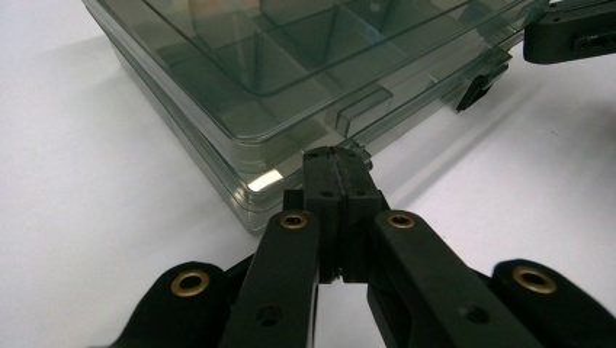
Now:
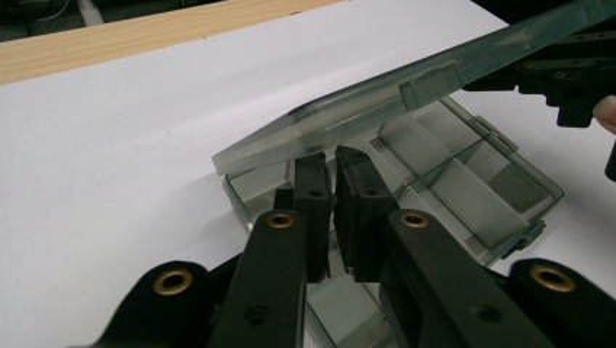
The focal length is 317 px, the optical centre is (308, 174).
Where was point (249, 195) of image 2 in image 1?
[141, 44]
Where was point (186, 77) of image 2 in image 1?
out of view
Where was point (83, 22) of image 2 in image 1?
out of view
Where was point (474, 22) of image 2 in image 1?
out of view
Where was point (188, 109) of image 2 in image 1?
out of view
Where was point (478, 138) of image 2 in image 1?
out of view
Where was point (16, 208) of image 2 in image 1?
out of view
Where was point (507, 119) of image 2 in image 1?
out of view
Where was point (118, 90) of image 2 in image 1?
out of view
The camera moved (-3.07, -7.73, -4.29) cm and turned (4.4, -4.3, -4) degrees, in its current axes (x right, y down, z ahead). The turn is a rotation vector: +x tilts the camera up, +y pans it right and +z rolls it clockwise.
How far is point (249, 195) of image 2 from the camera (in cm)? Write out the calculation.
In image 1: (141, 44)
Lens distortion: small
Without the rotation = (141, 44) rotated by (-4.4, 4.3, 4) degrees = (182, 66)
Parallax in y = 66 - 195 = -129 px
Pixels from centre = 66 - 174 = -108 px
Depth = (focal length × move down - pixels from centre × move ahead) / parallax = (317 × (-7.73) - (-108) × (-4.29)) / (-129) = (-2450.41 - 463.32) / (-129) = -2913.73 / (-129) = 22.6 cm
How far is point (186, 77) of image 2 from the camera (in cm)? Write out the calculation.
In image 1: out of view, so can't triangulate
Estimated depth ≈ 29.5 cm
